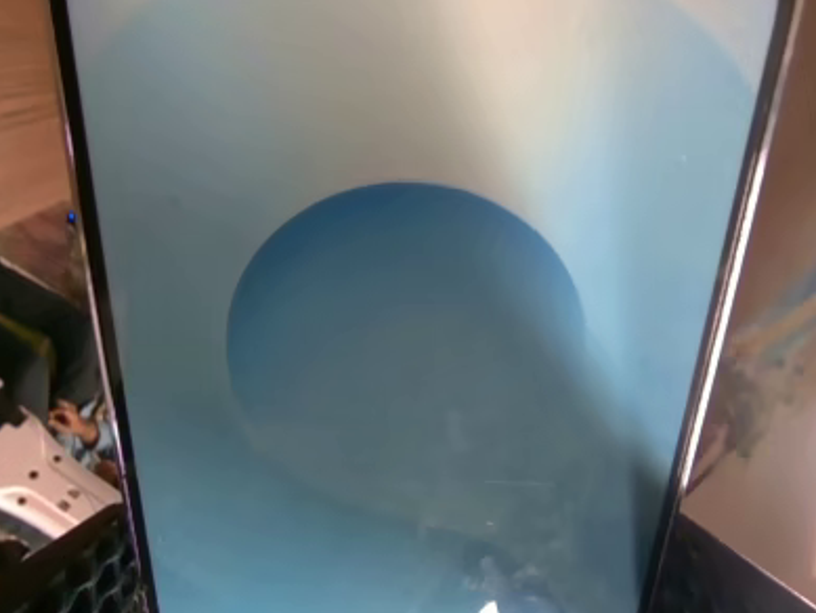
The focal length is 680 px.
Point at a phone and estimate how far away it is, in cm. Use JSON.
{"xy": [422, 118], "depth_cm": 6.9}
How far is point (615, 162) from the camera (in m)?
0.070
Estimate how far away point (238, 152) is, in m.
0.071
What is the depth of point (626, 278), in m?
0.075
